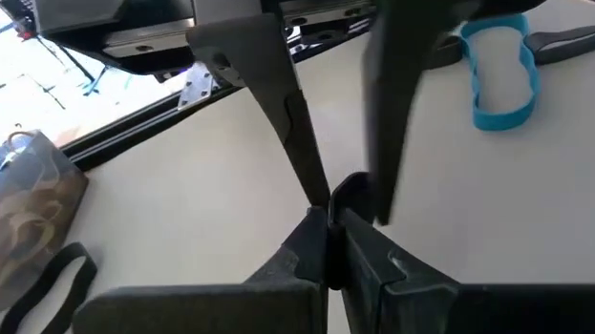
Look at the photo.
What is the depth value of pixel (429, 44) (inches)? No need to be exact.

4 inches

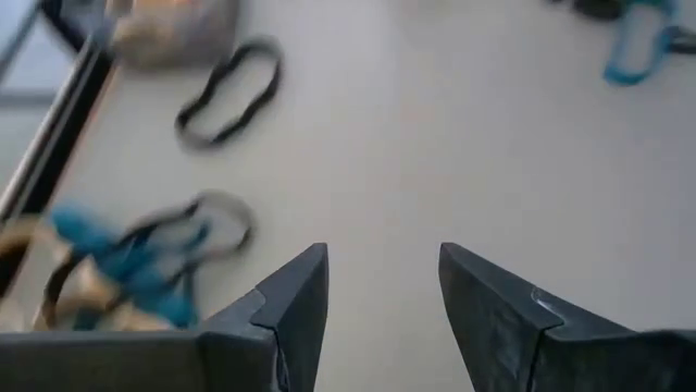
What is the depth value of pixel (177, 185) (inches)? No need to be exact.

13 inches

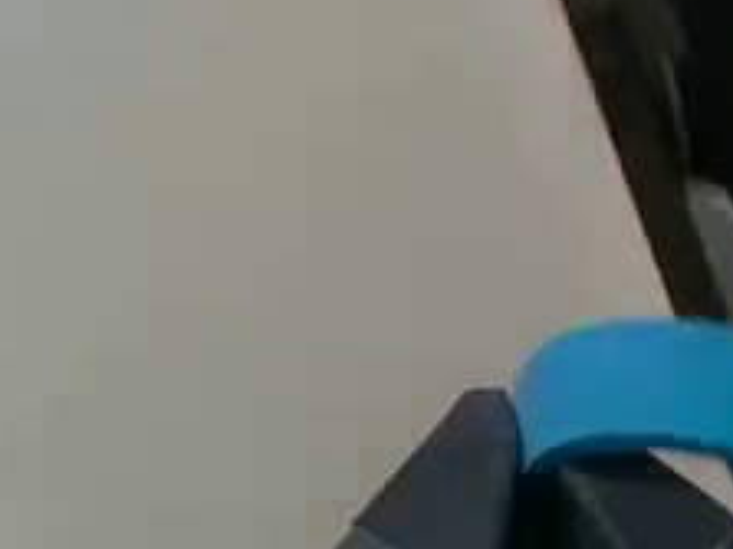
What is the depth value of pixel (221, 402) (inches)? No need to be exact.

13 inches

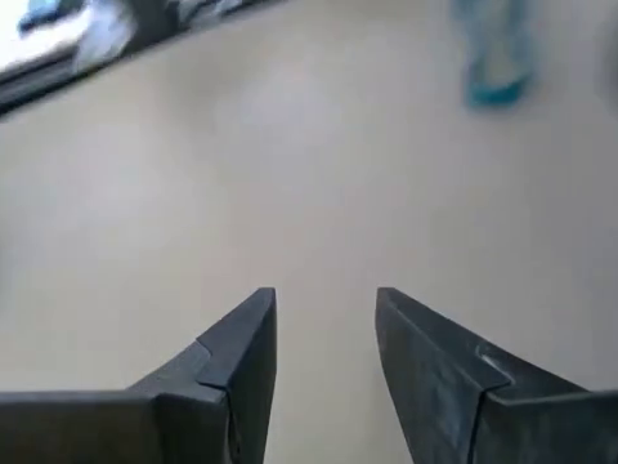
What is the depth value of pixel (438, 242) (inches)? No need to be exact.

9 inches

